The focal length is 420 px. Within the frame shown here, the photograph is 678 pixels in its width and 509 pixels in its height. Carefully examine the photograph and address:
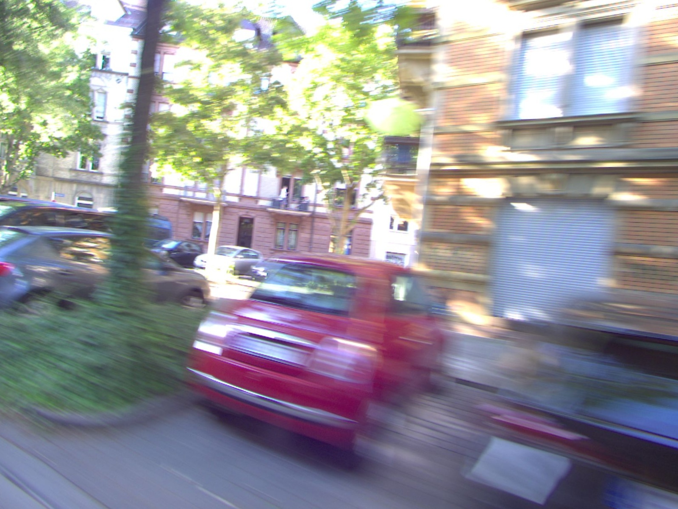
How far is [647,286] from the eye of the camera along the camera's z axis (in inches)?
316

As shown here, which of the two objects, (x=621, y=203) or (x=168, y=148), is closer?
(x=621, y=203)

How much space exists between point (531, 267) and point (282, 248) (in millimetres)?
24848

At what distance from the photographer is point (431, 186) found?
9951mm

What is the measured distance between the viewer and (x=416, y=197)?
11.4m

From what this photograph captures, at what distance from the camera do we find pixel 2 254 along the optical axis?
4.90 m

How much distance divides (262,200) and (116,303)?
28524 millimetres

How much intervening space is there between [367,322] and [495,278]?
7.11 metres

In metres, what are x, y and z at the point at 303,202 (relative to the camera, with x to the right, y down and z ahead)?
(-2.74, -3.75, 31.56)

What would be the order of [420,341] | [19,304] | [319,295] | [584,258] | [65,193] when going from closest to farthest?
1. [420,341]
2. [319,295]
3. [19,304]
4. [584,258]
5. [65,193]

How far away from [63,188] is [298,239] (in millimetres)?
17814

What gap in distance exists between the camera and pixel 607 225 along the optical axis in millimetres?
8546

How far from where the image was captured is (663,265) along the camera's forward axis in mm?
7942

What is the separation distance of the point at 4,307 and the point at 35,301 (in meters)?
0.34

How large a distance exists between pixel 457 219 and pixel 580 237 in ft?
7.86

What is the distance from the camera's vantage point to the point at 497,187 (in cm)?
931

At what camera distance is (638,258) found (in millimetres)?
8114

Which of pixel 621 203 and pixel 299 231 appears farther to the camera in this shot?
pixel 299 231

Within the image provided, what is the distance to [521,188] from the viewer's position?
909 centimetres

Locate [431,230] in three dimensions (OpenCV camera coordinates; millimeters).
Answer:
(2136, -520, 9921)

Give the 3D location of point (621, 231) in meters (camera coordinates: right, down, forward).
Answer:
(5.32, -0.40, 8.24)

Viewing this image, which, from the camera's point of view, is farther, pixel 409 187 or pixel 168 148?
pixel 168 148

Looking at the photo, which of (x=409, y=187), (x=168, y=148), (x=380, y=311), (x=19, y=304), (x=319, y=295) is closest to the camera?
(x=380, y=311)
